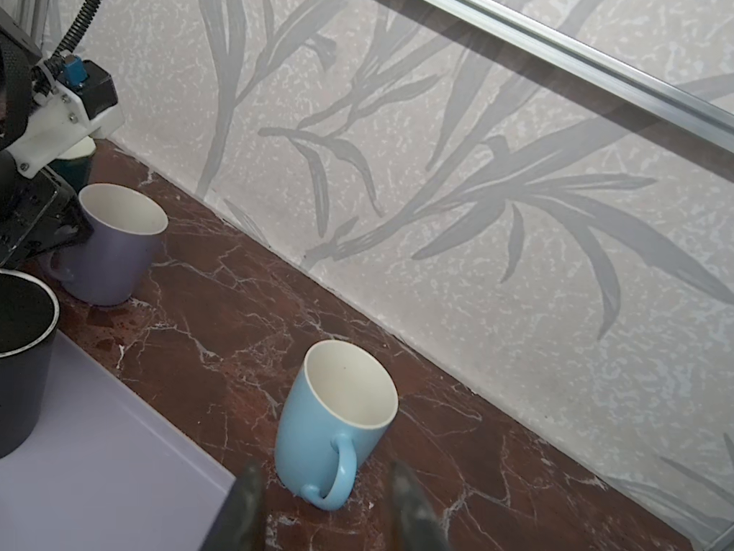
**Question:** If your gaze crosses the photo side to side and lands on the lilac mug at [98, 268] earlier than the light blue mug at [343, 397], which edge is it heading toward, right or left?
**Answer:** right

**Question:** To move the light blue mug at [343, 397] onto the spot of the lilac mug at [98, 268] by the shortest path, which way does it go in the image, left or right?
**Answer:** left

